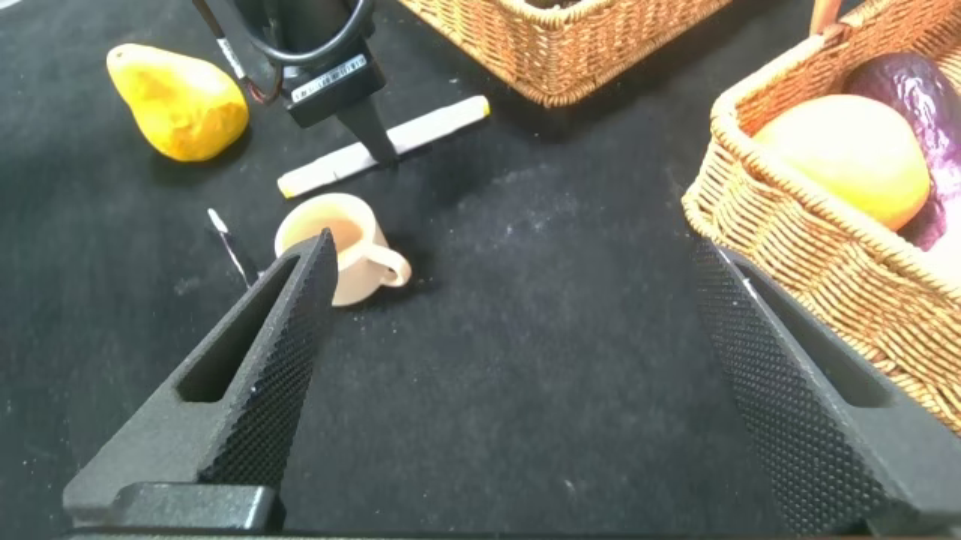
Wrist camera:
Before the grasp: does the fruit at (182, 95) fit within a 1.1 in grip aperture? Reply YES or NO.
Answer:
NO
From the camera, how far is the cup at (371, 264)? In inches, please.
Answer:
10.3
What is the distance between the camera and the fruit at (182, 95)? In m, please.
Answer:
0.325
